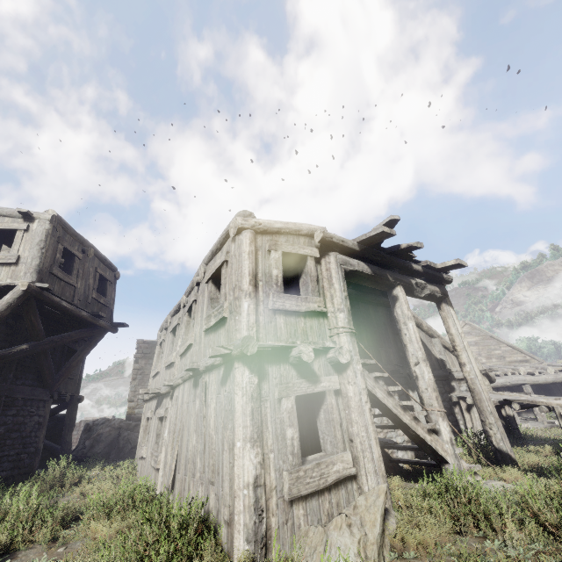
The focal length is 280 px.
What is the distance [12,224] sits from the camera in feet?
31.4

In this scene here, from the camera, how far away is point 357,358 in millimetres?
5516

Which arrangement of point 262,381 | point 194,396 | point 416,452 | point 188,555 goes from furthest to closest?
point 416,452
point 194,396
point 262,381
point 188,555

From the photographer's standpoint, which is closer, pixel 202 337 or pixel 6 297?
pixel 202 337

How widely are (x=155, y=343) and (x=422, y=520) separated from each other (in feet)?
78.0

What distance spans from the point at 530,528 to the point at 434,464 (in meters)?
3.02

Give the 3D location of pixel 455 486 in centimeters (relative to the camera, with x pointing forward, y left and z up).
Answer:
(440, -273, -321)

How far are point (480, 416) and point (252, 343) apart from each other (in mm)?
6888

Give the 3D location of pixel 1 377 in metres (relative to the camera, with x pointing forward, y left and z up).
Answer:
(9.83, 9.78, -3.36)

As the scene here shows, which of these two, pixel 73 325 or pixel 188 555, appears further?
pixel 73 325

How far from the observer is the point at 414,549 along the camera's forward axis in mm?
3453

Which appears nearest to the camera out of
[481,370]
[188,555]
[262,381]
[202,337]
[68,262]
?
[188,555]

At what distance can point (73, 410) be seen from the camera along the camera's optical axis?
44.5 feet

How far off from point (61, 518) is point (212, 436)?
3907 mm

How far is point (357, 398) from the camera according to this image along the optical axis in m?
5.10

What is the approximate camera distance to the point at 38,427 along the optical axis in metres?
11.1

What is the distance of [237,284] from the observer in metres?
5.13

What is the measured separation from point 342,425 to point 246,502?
6.92 ft

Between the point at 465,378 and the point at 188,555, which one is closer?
the point at 188,555

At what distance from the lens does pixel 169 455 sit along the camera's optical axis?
652 cm

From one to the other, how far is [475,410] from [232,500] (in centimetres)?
935

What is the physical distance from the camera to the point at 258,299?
17.0 ft

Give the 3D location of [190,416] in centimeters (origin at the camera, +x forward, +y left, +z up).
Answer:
(595, 191, -287)
